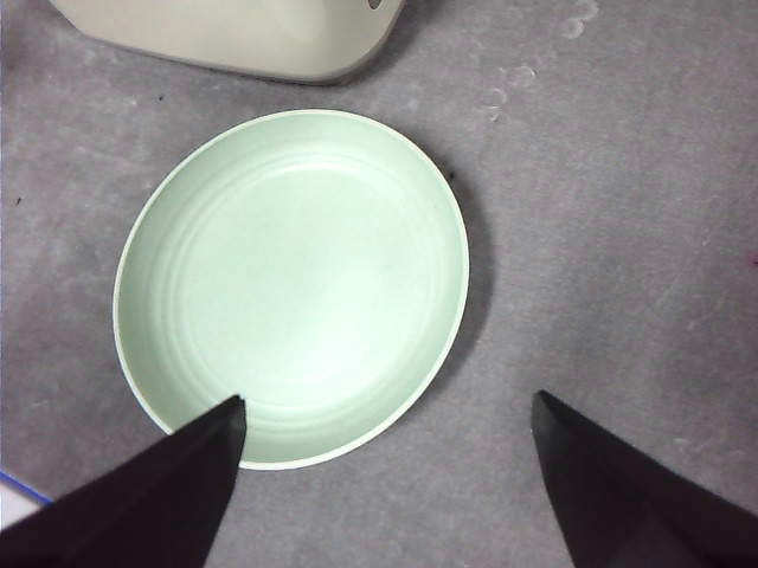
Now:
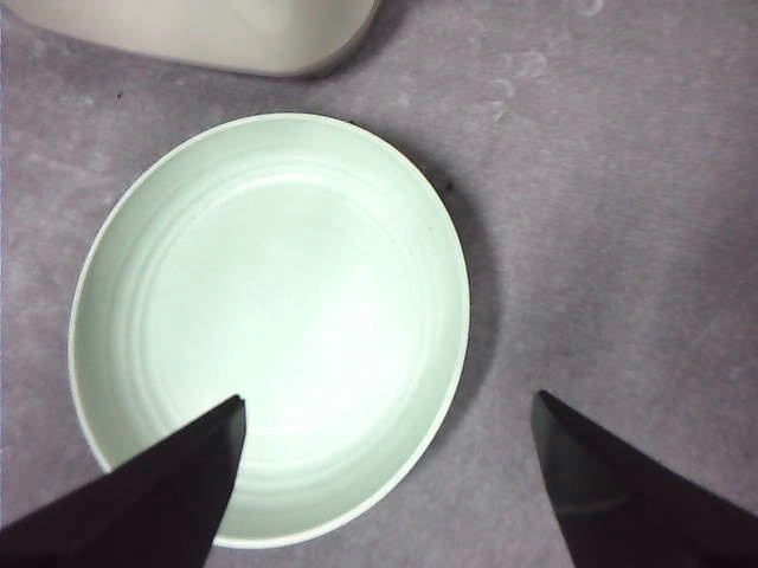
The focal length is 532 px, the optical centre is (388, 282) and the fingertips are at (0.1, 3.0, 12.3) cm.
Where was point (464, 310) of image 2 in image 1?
[464, 274]
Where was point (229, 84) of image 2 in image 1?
[260, 89]
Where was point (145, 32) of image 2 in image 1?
[187, 41]
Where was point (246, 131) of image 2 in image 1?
[276, 125]
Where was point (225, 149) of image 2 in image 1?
[257, 140]
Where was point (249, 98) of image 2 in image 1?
[278, 102]
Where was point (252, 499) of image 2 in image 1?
[273, 435]
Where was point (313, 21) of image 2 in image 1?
[340, 33]
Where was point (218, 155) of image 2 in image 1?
[250, 145]
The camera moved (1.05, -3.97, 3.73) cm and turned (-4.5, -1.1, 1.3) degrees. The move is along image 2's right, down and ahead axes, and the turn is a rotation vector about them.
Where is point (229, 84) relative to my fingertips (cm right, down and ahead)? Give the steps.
Same point in image 1: (260, 89)
Lens distortion: small
Corrected for the turn = (260, 89) rotated by (4.5, 1.1, -1.3) degrees = (262, 44)
Parallax in y = 44 - 84 = -40 px
Pixels from centre = 44 - 282 = -238 px
Depth = (focal length * move down - pixels from centre * move ahead) / parallax = (532 * (-3.97) - (-238) * 3.73) / (-40) = (-2112.04 - (-887.74)) / (-40) = -1224.3 / (-40) = 30.6 cm
Right of the camera = (x - centre x) * depth / focal length = (229 - 388) * 30.6 / 532 = -9.1 cm
Down from the camera = (y - centre y) * depth / focal length = (84 - 282) * 30.6 / 532 = -11.4 cm
From the fingertips = (right, down, depth) - fingertips = (-9.1, -11.4, 30.6) - (0.1, 3.0, 12.3) = (-9.2, -14.4, 18.3) cm
If I closed now, would that point be between the fingertips? no
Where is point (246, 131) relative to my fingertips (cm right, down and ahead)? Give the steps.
Same point in image 1: (276, 125)
Lens distortion: small
Corrected for the turn = (276, 125) rotated by (4.5, 1.1, -1.3) degrees = (280, 82)
Parallax in y = 82 - 131 = -49 px
Pixels from centre = 82 - 282 = -200 px
Depth = (focal length * move down - pixels from centre * move ahead) / parallax = (532 * (-3.97) - (-200) * 3.73) / (-49) = (-2112.04 - (-746)) / (-49) = -1366.04 / (-49) = 27.9 cm
Right of the camera ≈ -7.3 cm
Down from the camera ≈ -7.8 cm
From the fingertips = (right, down, depth) - fingertips = (-7.3, -7.8, 27.9) - (0.1, 3.0, 12.3) = (-7.4, -10.8, 15.6) cm
If I closed now, would that point be between the fingertips? no
